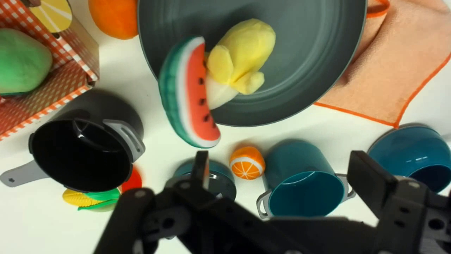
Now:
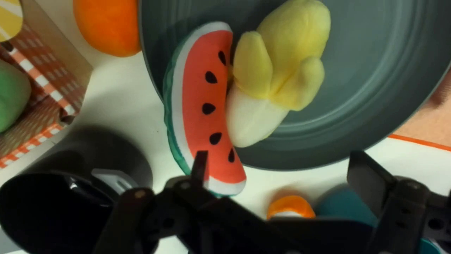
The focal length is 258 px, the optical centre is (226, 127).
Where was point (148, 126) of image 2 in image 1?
[140, 91]
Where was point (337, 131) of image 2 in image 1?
[280, 99]
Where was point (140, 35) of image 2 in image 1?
[138, 25]
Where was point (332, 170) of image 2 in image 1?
[279, 127]
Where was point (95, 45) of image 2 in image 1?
[105, 30]
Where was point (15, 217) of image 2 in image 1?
[44, 154]
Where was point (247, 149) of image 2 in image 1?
[215, 110]
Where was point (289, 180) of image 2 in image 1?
[247, 135]
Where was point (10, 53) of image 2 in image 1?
[57, 39]
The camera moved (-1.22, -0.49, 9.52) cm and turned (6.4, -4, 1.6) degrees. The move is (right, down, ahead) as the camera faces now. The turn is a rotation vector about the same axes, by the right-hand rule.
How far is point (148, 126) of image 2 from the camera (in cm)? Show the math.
Match in image 1: (140, 91)
Lens distortion: small
Without the rotation = (140, 91) rotated by (-6.4, 4, -1.6) degrees = (160, 123)
Shift in x = 160 - 148 = 12 px
Pixels from centre = 160 - 226 = -66 px
Depth = (focal length * move right - pixels from centre * move ahead) / shift = (258 * (-1.22) - (-66) * 9.52) / 12 = (-314.76 - (-628.32)) / 12 = 313.56 / 12 = 26.1 cm
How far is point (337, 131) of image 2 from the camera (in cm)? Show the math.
Match in image 1: (280, 99)
Lens distortion: small
Without the rotation = (280, 99) rotated by (-6.4, 4, -1.6) degrees = (298, 126)
Shift in x = 298 - 337 = -39 px
Pixels from centre = 298 - 226 = 72 px
Depth = (focal length * move right - pixels from centre * move ahead) / shift = (258 * (-1.22) - 72 * 9.52) / (-39) = (-314.76 - 685.44) / (-39) = -1000.2 / (-39) = 25.6 cm
